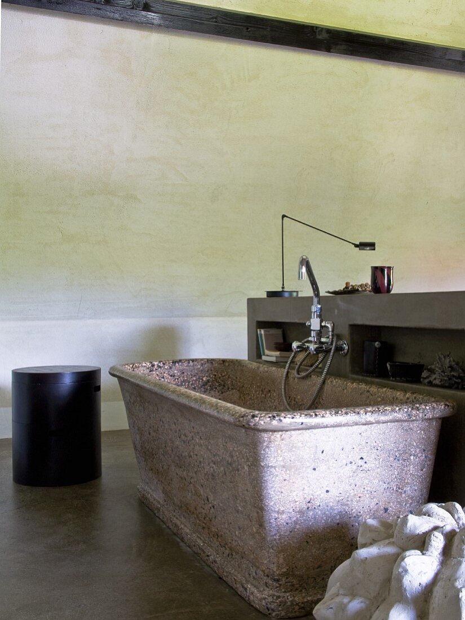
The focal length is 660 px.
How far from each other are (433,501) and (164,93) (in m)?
3.18

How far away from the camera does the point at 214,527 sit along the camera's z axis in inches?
83.9

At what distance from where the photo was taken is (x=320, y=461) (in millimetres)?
1788

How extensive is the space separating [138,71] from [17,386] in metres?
2.18

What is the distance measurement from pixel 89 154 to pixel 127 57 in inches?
25.5

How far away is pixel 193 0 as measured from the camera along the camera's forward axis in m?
4.35

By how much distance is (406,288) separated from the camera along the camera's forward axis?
5.28 metres

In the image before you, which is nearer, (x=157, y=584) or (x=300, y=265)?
(x=157, y=584)

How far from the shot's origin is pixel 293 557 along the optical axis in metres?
1.80

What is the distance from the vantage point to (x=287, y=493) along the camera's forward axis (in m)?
1.77

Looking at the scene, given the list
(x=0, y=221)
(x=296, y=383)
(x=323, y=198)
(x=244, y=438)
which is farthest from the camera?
(x=323, y=198)

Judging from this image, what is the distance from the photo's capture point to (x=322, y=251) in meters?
4.97

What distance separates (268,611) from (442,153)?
4192 millimetres

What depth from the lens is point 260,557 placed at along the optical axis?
72.0 inches

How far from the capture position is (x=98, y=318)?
4.53 meters

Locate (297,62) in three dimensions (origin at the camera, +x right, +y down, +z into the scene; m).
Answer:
(0.45, -1.73, 4.64)

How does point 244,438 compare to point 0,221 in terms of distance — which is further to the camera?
point 0,221

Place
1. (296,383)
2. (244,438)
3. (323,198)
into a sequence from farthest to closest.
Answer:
1. (323,198)
2. (296,383)
3. (244,438)

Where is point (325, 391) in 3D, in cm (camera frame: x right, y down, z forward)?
(38, 33, 269)

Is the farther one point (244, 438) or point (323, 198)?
point (323, 198)

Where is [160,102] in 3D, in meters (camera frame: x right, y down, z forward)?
(-0.47, -1.36, 4.36)

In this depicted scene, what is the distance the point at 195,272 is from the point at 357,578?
336 centimetres

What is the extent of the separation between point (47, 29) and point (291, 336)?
235 cm
